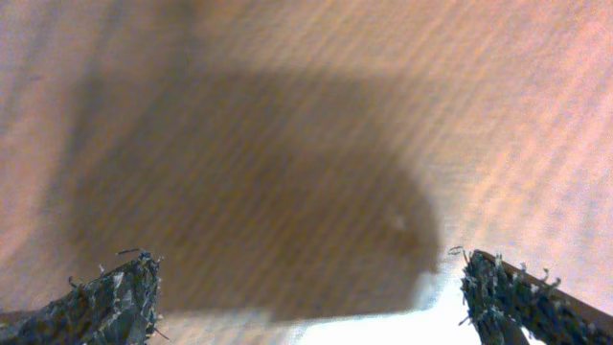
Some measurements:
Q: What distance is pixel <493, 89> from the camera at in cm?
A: 11.1 centimeters
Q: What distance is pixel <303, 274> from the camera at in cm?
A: 10.7 centimeters
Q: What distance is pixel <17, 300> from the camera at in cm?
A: 10.3 centimeters
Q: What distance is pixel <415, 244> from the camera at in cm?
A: 10.8 centimeters
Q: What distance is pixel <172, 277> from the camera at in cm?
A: 10.5 centimeters
